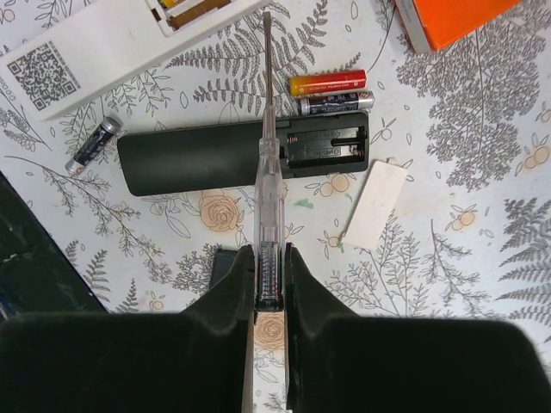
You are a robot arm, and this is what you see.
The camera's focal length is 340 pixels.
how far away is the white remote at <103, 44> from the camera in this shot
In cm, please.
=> approximately 17.0 cm
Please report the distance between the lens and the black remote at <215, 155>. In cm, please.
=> approximately 20.1 cm
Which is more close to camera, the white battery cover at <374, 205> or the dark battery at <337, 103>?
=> the dark battery
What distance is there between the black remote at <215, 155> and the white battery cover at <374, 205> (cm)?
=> approximately 10.8 cm
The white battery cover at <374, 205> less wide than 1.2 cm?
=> no
